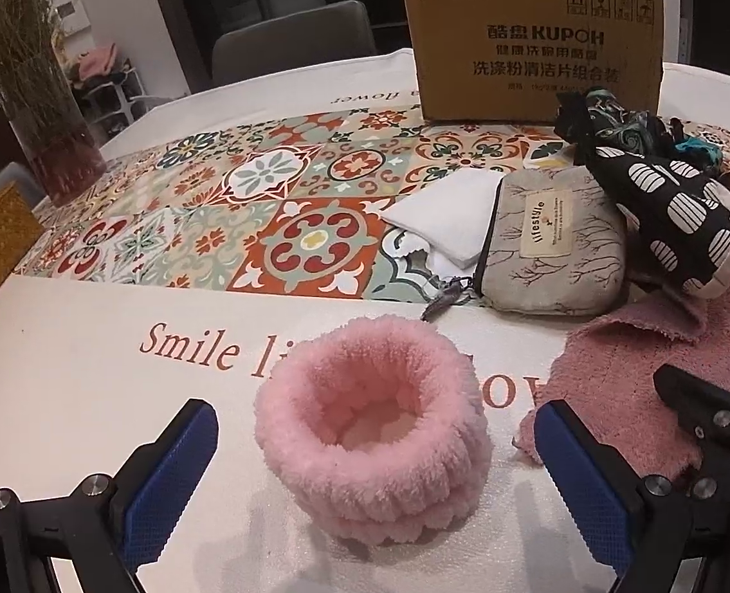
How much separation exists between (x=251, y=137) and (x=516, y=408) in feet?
1.384

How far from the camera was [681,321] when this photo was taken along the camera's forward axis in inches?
5.56

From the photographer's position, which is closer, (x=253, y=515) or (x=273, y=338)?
(x=253, y=515)

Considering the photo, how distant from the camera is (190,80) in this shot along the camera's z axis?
5.280 feet

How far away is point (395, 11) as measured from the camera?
8.907 feet

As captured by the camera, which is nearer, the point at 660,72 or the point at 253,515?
the point at 253,515

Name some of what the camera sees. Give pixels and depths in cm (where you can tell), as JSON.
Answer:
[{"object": "round table", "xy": [58, 401], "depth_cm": 21.0}, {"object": "fluffy pale pink ring-shaped headband", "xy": [374, 440]}, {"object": "folded white cloth", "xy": [457, 224], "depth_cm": 22.8}]

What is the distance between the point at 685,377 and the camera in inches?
4.17

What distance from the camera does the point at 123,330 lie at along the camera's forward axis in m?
0.243

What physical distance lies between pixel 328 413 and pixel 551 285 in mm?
118

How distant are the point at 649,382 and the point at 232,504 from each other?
0.622 feet

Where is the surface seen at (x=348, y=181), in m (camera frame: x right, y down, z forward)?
(-0.013, -0.091, 0.304)

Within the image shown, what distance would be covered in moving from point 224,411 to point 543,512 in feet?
0.499

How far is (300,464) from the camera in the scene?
106mm

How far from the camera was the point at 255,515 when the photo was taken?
144mm

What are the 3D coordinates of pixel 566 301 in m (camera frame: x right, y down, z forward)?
(0.093, 0.002, 0.166)

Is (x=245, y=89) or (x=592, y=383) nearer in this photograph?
(x=592, y=383)

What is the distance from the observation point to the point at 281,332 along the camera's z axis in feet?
0.695
